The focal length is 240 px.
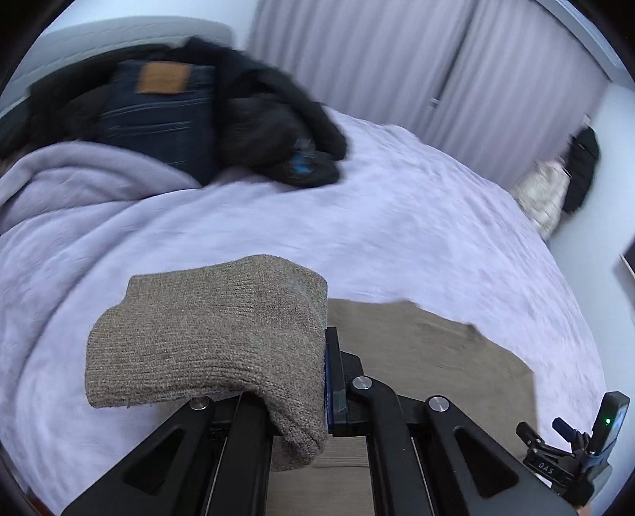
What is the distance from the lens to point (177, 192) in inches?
14.94

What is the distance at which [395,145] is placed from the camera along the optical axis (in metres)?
0.947

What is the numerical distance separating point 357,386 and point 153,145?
465 millimetres

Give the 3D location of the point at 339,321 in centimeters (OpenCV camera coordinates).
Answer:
(2.5, 6.1, 29.4)

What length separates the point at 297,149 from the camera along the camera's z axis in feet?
1.398

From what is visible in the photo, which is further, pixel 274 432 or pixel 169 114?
pixel 169 114

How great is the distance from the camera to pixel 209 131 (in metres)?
0.378

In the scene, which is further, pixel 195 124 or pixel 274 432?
pixel 195 124

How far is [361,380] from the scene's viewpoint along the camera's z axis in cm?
8.1

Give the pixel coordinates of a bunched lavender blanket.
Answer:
(79, 178)

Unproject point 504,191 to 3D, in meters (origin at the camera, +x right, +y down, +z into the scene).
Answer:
(1.104, -0.477, 1.103)

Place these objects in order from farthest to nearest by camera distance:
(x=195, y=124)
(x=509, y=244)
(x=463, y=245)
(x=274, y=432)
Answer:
(x=509, y=244) > (x=463, y=245) > (x=195, y=124) > (x=274, y=432)

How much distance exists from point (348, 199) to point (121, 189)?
0.451 meters

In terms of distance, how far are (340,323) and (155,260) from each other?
0.260 metres

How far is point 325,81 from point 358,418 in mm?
1846

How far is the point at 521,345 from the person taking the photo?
1.140 feet

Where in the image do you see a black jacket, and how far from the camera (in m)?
(274, 139), 0.395 m

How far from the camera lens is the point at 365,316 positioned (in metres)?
0.309

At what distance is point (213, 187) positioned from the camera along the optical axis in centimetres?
42.4
